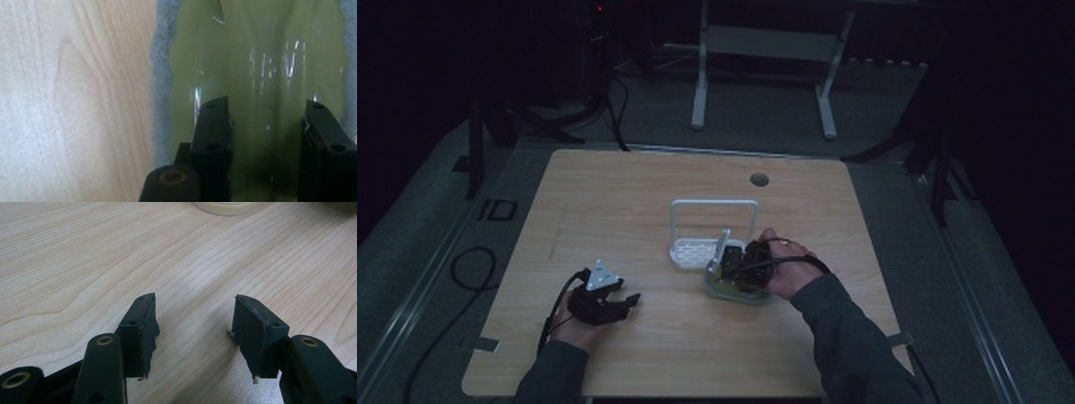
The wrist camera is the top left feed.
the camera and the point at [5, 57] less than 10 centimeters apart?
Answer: no
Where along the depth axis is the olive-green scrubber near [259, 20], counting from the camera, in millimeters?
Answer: Roughly 86 millimeters from the viewpoint.
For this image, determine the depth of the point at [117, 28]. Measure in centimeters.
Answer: I'd estimate 17.1 centimeters.
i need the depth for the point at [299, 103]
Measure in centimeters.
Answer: Depth: 8.6 centimeters.
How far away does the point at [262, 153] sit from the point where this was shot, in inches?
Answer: Somewhere near 3.4 inches.
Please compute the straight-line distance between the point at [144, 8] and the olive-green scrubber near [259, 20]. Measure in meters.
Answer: Somewhere around 0.097 meters.
